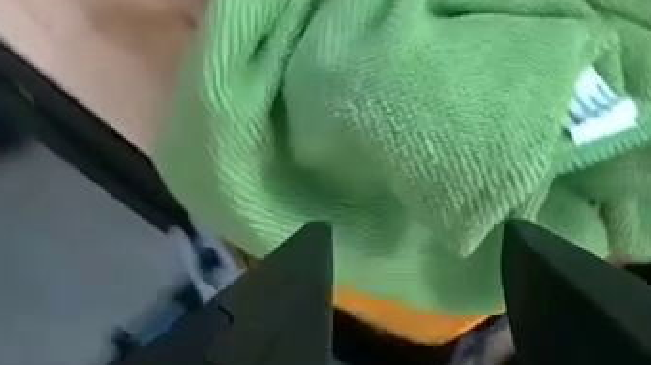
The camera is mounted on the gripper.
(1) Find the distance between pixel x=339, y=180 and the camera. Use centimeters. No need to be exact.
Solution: 18 cm.
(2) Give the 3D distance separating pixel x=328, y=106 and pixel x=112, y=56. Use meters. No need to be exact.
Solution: 0.09 m.
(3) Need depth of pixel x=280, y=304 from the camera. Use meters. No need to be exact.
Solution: 0.07 m.
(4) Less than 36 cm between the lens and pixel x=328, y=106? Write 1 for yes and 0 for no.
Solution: 1
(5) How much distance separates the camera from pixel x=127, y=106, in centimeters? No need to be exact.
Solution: 23 cm.
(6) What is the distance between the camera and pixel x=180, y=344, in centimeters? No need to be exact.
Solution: 7 cm.
